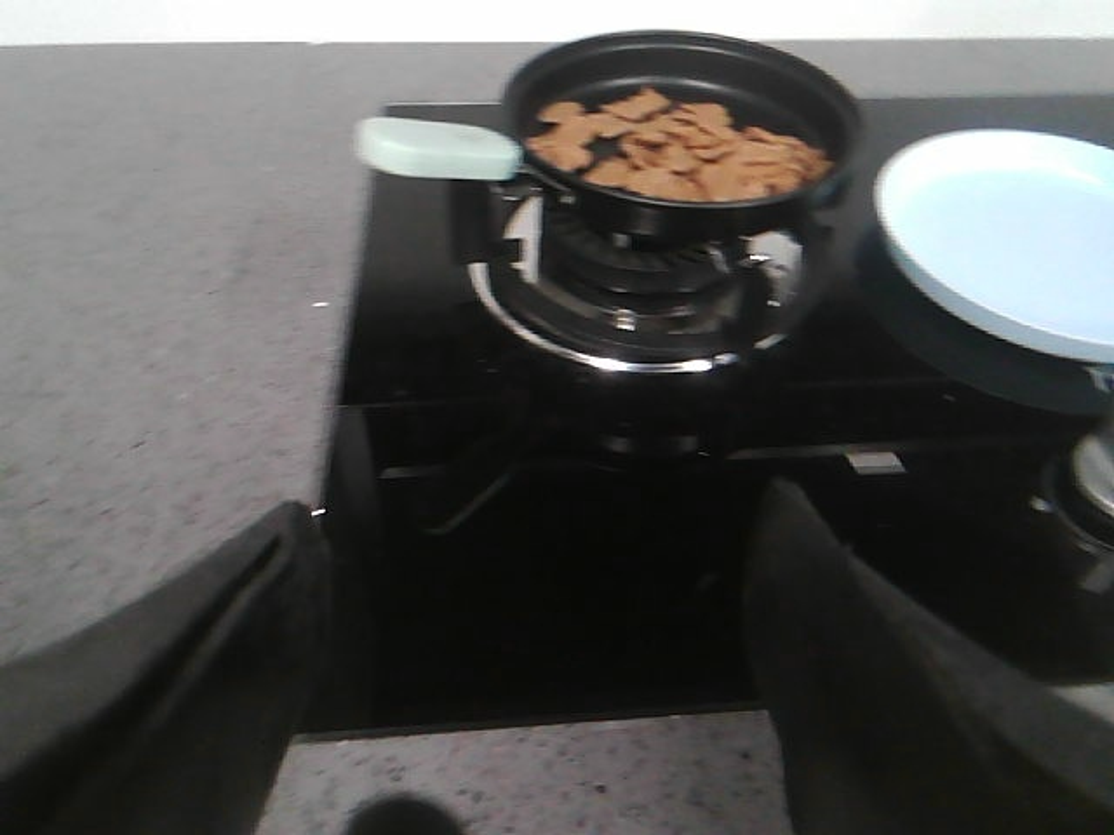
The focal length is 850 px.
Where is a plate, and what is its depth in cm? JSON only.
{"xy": [996, 218], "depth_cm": 46.8}
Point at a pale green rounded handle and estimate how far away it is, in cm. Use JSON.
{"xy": [395, 146], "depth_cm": 29.7}
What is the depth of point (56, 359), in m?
0.394
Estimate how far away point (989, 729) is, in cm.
6.8
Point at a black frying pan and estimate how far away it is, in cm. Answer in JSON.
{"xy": [775, 91], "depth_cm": 43.1}
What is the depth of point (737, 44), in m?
0.442
